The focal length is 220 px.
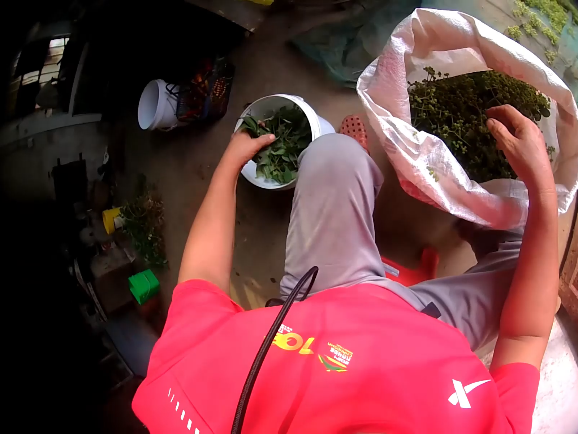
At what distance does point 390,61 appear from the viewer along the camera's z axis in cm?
22.5

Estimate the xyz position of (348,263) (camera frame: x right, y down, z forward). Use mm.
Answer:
(97, 78, 352)

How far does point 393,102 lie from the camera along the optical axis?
271 millimetres

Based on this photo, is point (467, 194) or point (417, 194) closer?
point (467, 194)

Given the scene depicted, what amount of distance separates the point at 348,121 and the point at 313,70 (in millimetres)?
245

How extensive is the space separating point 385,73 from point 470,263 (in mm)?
577

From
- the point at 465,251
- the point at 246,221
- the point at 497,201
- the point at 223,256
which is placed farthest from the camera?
the point at 246,221

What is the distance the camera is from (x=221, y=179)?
38.3cm

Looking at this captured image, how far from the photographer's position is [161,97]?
0.738m

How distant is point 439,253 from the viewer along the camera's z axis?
2.065 feet

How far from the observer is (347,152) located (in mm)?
289

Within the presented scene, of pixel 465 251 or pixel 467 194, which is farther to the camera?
pixel 465 251

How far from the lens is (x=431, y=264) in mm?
565

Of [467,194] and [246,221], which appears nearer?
[467,194]

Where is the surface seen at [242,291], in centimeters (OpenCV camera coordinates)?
(-25.7, 39.3, 112.3)

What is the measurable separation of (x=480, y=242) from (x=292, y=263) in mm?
439

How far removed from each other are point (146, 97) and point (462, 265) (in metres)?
1.426

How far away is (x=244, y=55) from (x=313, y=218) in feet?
2.751

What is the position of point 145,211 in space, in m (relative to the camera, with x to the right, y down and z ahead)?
(-0.935, -0.036, 1.223)

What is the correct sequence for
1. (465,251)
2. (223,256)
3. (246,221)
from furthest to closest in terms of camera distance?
1. (246,221)
2. (465,251)
3. (223,256)

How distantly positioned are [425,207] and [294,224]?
1.624 ft

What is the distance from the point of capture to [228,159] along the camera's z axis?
1.301 ft

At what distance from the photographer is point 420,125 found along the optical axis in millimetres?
361
